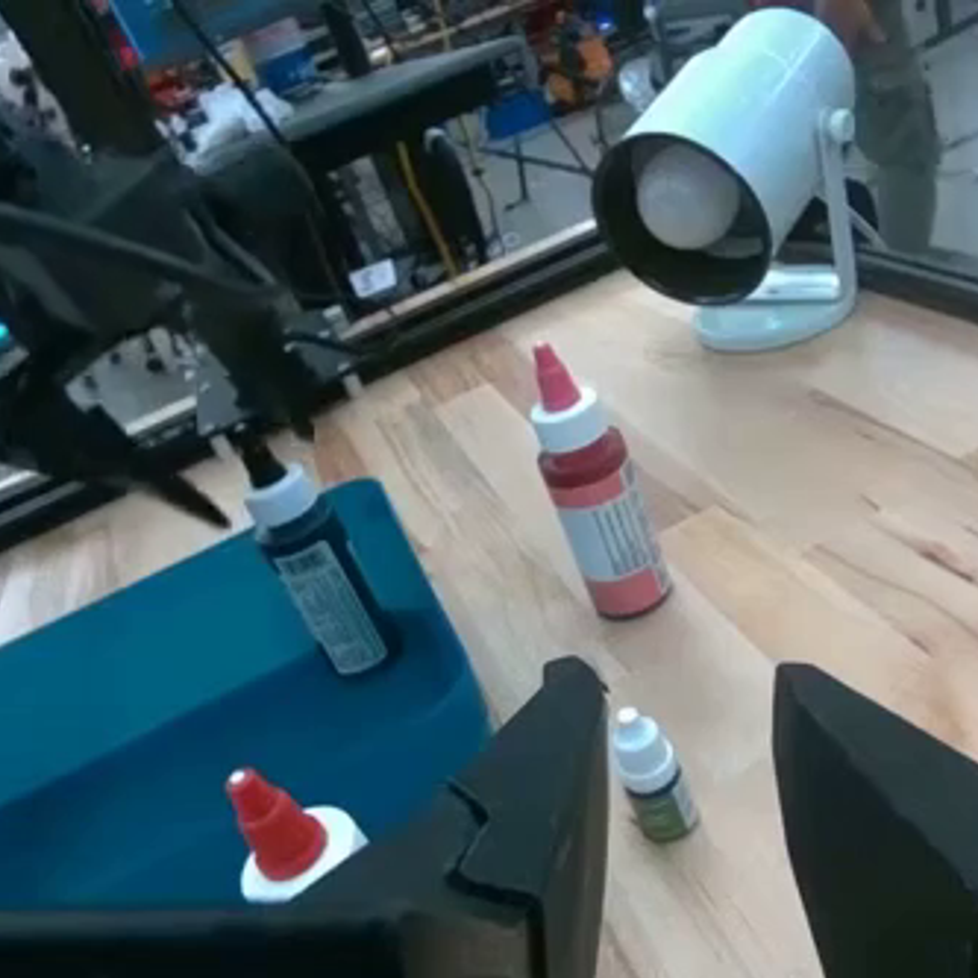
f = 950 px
Input: Reading across the image the way English is read, which one comes later, the red-topped bottle @ column 585, row 468 or the red-tipped bottle @ column 298, row 838? Answer in JSON.
Output: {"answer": "the red-topped bottle"}
Input: Copying the photo's arrangement of the red-topped bottle @ column 585, row 468 and the red-tipped bottle @ column 298, row 838 onto a shelf, which side would the red-tipped bottle @ column 298, row 838 occupy, left or right? Answer in JSON.
Output: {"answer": "left"}
Input: If the red-tipped bottle @ column 298, row 838 and the red-topped bottle @ column 585, row 468 were towed in a line straight toward the camera, would the red-topped bottle @ column 585, row 468 be in front? Answer in JSON.
Output: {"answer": "no"}
